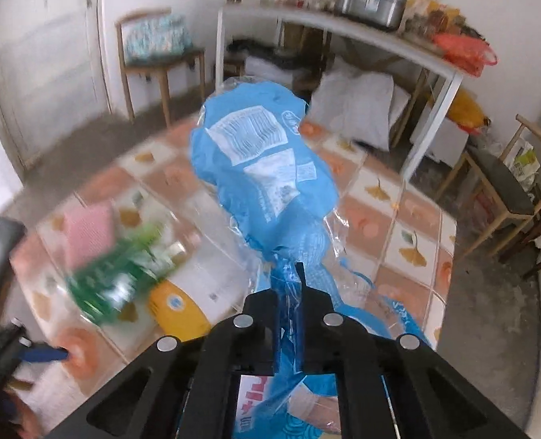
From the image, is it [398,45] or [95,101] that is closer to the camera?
[398,45]

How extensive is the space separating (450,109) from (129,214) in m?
1.952

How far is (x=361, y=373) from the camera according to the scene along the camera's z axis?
0.053 metres

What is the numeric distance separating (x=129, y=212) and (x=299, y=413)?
0.349 meters

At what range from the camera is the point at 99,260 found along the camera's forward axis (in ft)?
0.697

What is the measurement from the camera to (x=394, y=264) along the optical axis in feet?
1.072

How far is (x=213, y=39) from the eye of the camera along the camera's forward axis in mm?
1455

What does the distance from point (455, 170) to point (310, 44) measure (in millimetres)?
1356

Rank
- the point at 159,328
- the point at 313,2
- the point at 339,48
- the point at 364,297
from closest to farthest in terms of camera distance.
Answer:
the point at 159,328, the point at 364,297, the point at 313,2, the point at 339,48

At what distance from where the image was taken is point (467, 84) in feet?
4.135

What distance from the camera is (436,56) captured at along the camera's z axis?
528 mm

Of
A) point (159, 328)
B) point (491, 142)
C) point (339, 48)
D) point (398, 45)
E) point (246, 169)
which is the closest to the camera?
point (246, 169)

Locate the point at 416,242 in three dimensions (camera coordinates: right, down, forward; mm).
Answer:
(241, 40, 357)

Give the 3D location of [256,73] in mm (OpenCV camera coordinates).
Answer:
(-88, -780, 1155)

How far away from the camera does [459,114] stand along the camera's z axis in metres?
1.267

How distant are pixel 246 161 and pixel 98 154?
1428mm

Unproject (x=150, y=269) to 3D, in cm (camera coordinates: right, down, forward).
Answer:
(-12.6, 5.3, 23.5)

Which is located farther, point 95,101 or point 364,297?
point 95,101

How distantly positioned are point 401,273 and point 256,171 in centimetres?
30.2

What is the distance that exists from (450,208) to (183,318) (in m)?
1.448

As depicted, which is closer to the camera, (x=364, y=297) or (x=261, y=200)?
(x=261, y=200)

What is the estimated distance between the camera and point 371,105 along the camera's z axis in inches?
48.32

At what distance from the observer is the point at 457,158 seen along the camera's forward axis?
1.283 metres
